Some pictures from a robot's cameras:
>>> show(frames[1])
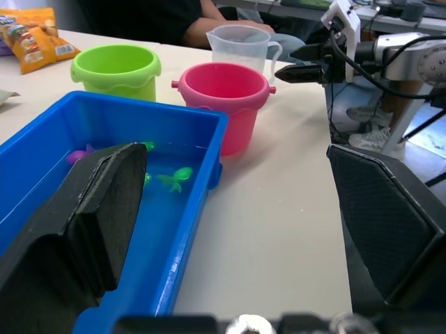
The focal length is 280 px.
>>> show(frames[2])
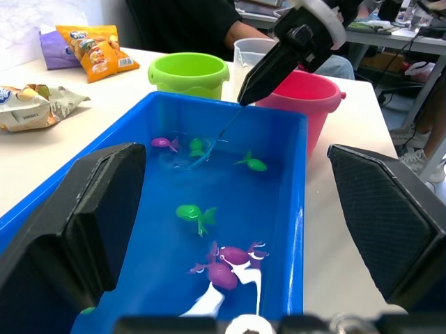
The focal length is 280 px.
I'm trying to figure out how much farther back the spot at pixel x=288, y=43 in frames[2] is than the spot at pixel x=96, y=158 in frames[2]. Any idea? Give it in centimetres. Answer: 17.2
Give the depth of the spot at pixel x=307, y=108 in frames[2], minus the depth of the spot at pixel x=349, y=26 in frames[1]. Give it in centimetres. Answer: -8.3
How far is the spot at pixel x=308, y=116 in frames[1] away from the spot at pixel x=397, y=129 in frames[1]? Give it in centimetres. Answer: 106.4
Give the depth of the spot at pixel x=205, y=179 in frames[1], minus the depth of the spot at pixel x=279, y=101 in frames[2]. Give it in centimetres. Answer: -6.7
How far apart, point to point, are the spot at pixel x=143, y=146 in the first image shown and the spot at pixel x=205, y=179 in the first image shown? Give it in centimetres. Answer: 14.3
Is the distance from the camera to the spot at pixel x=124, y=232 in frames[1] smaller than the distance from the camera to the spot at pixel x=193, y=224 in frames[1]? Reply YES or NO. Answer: YES
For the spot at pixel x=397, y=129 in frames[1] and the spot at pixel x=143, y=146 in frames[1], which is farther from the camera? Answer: spot at pixel x=397, y=129 in frames[1]
